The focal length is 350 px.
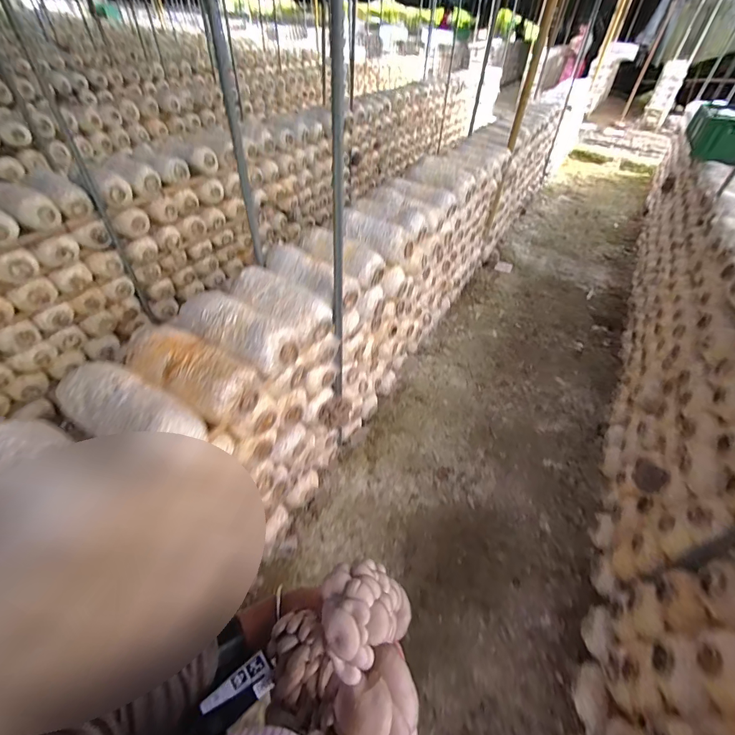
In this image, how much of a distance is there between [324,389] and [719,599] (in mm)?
1064

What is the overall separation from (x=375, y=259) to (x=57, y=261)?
130.5 centimetres

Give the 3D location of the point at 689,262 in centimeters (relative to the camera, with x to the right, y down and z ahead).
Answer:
(151.2, -49.3, 163.6)

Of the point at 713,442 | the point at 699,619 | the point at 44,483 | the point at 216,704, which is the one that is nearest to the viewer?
the point at 216,704

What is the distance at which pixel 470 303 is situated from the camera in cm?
242.7

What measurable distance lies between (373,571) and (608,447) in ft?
5.251

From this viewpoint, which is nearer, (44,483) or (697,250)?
(44,483)

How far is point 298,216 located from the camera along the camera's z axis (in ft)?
8.288

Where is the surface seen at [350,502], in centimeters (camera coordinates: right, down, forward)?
(-6.9, 54.6, 140.8)

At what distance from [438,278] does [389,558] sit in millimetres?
1331

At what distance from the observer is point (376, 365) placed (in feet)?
4.902

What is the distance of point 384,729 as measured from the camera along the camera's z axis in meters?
0.288

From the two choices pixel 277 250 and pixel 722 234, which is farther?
pixel 722 234

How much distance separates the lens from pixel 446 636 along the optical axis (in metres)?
1.125

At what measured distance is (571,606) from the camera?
118.6 centimetres

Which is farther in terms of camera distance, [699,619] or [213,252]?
[213,252]

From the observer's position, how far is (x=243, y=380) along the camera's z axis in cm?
72.8

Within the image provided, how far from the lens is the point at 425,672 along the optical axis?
1048 mm

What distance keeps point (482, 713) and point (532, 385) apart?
1400mm

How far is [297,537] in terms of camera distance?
1.307 metres

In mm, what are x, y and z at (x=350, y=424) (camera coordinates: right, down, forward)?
(-73, 242, 1477)

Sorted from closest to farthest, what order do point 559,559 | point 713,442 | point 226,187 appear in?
point 713,442 → point 559,559 → point 226,187

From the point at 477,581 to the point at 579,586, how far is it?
1.159 ft
